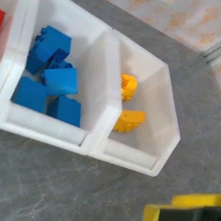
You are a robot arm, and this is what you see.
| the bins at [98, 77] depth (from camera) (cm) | 34 |
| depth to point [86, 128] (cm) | 32 |
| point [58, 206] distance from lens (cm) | 29 |
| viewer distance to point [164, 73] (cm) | 43 |
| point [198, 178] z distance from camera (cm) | 50 |
